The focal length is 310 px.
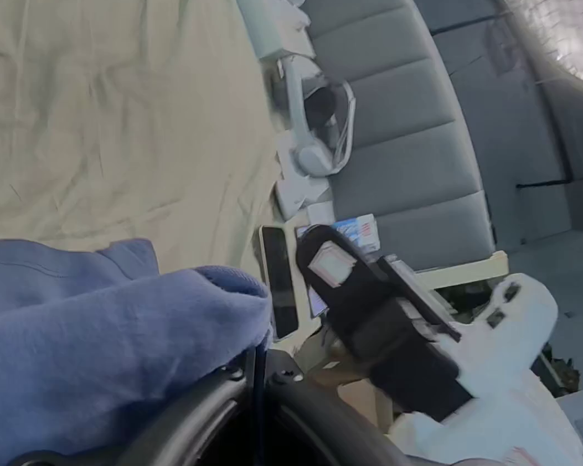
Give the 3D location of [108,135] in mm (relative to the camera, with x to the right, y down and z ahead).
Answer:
(-159, -84, 235)

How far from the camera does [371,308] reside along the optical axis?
15.4 centimetres

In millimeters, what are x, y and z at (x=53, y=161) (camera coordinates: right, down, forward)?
(-175, -51, 184)

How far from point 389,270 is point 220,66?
40.9 centimetres

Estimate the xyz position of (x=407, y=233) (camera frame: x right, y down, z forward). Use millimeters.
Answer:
(261, 4, 678)

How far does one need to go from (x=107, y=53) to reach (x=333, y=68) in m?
0.587

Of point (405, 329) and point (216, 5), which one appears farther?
point (216, 5)

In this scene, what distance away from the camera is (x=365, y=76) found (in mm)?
669

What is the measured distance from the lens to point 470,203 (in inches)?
24.27

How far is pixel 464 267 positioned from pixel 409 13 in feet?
2.018

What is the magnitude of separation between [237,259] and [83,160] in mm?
208

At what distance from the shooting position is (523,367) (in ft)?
0.393

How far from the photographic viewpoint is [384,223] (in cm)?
69.4

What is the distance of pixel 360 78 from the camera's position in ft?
2.212

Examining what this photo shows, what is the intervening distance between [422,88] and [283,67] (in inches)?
12.51

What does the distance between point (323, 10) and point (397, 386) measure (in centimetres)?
85.2

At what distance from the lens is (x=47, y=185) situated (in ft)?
0.582

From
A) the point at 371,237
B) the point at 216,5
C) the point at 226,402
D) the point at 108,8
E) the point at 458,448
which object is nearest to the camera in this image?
the point at 226,402

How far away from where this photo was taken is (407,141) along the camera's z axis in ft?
2.136

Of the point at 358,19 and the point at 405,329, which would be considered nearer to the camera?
the point at 405,329

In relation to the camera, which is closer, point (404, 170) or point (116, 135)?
point (116, 135)

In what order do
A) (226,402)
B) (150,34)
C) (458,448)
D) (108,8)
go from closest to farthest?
(226,402)
(458,448)
(108,8)
(150,34)

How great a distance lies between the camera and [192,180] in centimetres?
32.8
